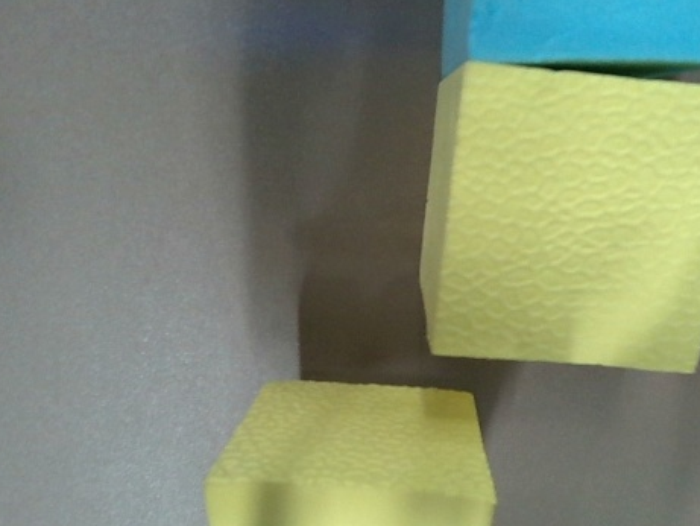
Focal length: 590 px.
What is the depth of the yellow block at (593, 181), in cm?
11.9
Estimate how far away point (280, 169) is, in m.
0.171
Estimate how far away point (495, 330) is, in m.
0.125
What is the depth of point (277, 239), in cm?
17.8
